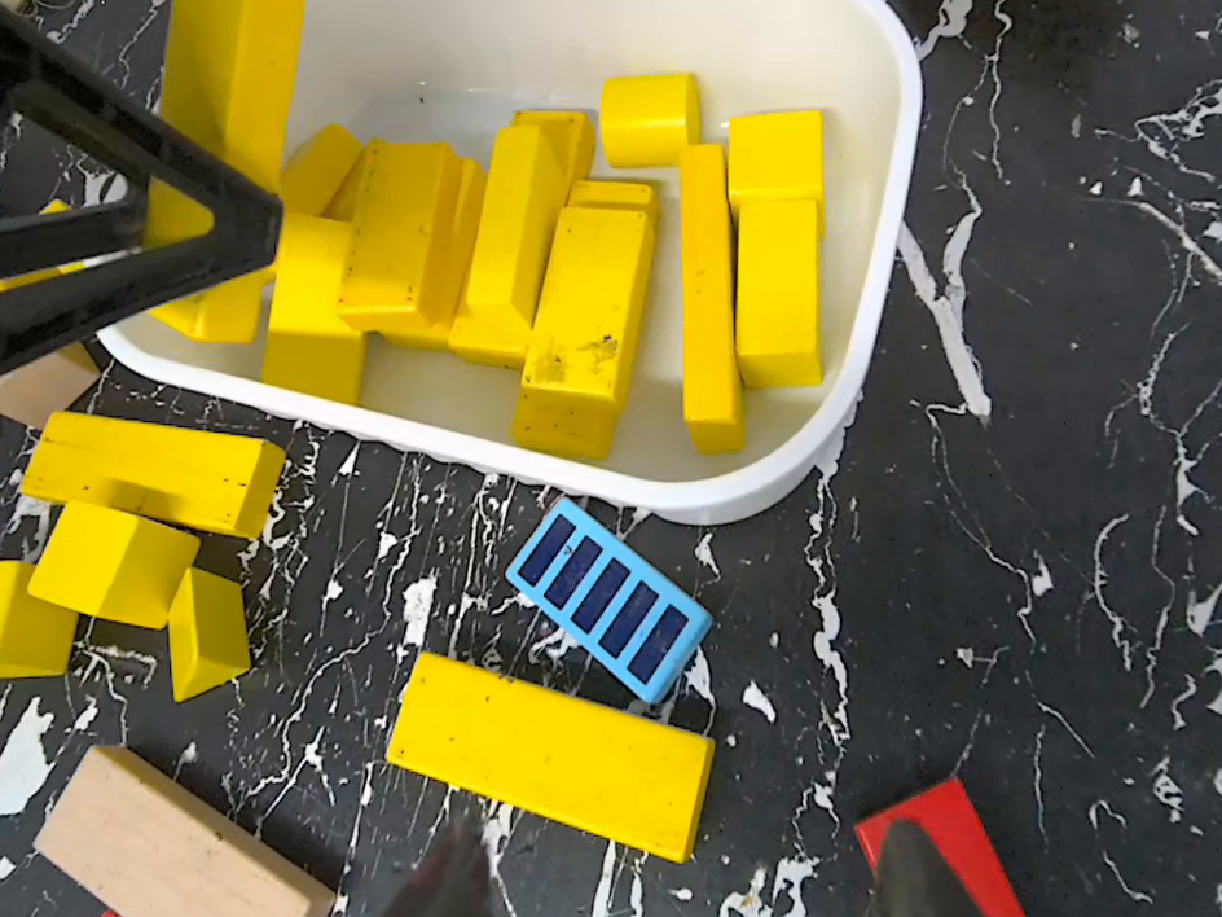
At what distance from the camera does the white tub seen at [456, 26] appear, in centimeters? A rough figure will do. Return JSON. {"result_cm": 33}
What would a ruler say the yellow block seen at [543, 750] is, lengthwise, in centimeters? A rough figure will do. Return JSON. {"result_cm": 9}
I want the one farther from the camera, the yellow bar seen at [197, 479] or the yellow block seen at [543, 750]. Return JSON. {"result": "yellow bar"}
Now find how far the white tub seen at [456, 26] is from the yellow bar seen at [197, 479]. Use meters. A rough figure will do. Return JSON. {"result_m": 0.18}
